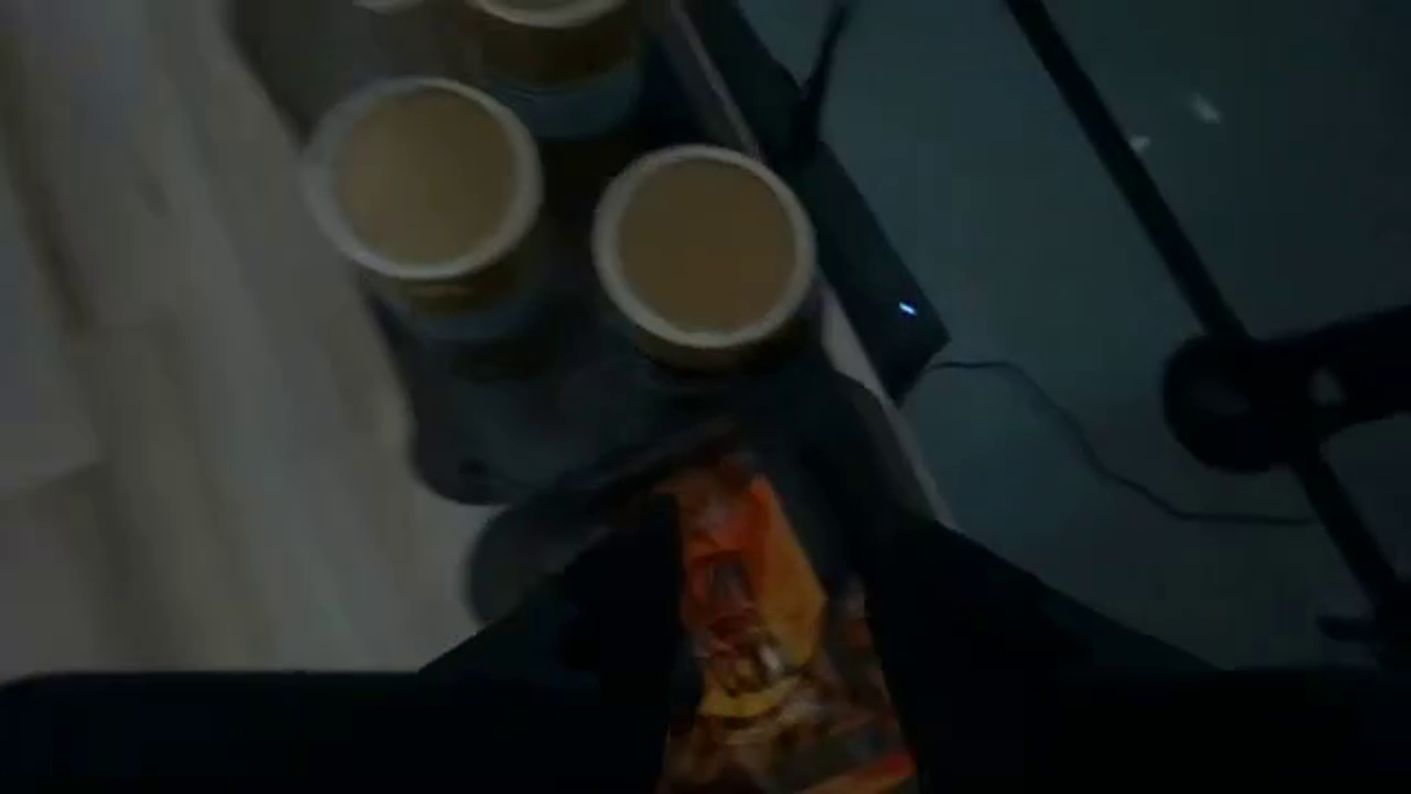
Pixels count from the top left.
Does the tan-lidded jar near 702,230 measure less than 40 mm from side to side?
A. Yes
B. No
-> B
